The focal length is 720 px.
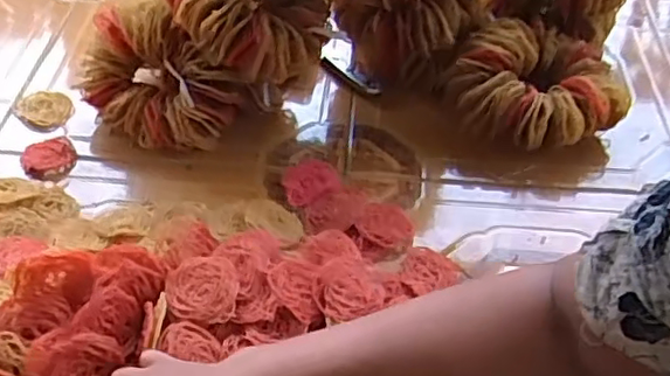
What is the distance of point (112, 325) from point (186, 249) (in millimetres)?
93

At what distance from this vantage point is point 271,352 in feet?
1.51

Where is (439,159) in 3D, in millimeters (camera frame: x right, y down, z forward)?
(115, -32, 801)

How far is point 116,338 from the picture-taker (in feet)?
1.95

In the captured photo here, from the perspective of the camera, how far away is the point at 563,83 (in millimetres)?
778

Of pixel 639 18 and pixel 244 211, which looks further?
pixel 639 18

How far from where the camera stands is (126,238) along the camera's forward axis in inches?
26.88

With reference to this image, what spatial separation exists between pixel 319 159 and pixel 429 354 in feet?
1.24

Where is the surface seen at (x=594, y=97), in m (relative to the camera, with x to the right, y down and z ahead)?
(0.272, -0.095, 0.760)

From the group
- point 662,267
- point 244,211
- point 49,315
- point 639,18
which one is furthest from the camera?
point 639,18

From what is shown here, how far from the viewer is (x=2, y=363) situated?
22.15 inches

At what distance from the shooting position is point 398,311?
0.46 metres

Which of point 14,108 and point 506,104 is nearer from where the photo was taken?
point 506,104

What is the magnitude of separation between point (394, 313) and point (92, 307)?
0.888 ft

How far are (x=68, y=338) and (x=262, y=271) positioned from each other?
0.17 meters

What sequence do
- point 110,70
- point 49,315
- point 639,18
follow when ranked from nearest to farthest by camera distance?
point 49,315 < point 110,70 < point 639,18

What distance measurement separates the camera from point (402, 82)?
33.59 inches

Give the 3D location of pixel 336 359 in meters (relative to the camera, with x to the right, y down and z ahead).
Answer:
(0.001, 0.107, 0.449)

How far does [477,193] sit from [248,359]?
390 millimetres

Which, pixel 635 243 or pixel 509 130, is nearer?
pixel 635 243

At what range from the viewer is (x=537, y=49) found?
0.80 meters

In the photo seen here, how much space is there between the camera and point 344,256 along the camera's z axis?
2.151 ft

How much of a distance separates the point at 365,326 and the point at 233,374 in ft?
0.29
